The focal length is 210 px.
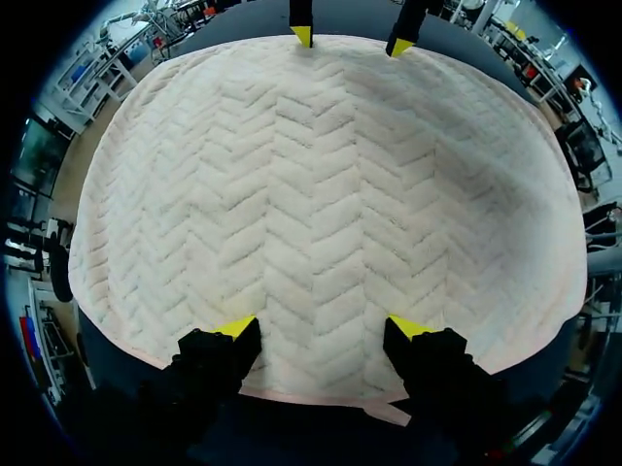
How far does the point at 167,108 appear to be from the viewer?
4.93 inches

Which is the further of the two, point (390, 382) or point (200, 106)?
point (200, 106)

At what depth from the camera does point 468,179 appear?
0.111 metres

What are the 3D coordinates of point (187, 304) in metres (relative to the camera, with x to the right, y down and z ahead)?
(-0.082, 0.040, 0.106)

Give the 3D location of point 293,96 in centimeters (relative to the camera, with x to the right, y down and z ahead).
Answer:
(-1.8, -10.6, 12.4)

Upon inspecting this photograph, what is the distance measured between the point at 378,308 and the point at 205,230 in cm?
11.1

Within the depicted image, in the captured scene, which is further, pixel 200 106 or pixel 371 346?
pixel 200 106

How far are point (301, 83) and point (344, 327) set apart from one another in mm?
173

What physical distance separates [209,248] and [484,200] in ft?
0.612

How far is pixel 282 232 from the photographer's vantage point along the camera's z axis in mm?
112

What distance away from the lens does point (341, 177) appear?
0.116 meters

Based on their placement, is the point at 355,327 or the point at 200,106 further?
the point at 200,106

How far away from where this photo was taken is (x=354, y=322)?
0.339ft

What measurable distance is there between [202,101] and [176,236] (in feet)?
0.388

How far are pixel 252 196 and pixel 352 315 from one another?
0.088 metres

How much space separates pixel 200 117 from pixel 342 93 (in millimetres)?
113

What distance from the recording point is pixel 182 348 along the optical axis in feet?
0.208

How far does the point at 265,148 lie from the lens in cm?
12.0

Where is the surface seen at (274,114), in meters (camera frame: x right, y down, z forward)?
(-0.031, -0.089, 0.123)

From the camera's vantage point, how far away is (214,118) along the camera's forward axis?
0.406ft

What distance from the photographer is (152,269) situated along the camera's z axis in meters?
0.108
